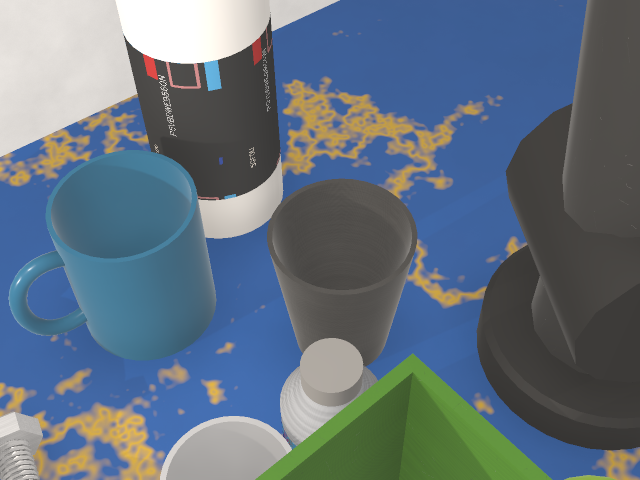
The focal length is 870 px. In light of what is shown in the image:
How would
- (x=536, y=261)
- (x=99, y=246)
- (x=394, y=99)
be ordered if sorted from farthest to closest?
(x=394, y=99)
(x=99, y=246)
(x=536, y=261)

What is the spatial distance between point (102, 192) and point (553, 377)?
0.291 m

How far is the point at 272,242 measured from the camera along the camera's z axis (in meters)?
0.474

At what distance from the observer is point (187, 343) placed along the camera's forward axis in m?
0.547

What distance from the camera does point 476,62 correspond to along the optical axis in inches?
28.39

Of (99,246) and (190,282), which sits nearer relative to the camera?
(190,282)

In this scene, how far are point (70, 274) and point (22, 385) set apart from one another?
90 mm

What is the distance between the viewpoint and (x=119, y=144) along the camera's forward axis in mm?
667

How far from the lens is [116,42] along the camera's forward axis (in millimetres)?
800

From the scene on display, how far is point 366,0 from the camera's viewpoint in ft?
2.552

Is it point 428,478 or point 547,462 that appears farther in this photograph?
point 547,462

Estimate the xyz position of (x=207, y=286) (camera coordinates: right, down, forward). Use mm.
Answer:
(-70, 29, 539)

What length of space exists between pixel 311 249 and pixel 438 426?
0.201m

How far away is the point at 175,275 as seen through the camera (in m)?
0.495

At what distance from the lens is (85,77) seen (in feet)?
2.638

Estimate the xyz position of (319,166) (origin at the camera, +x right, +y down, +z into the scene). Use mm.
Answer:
(0, -55, 648)

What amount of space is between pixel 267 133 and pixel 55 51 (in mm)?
305

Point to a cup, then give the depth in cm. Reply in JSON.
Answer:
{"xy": [342, 255], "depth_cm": 54.2}
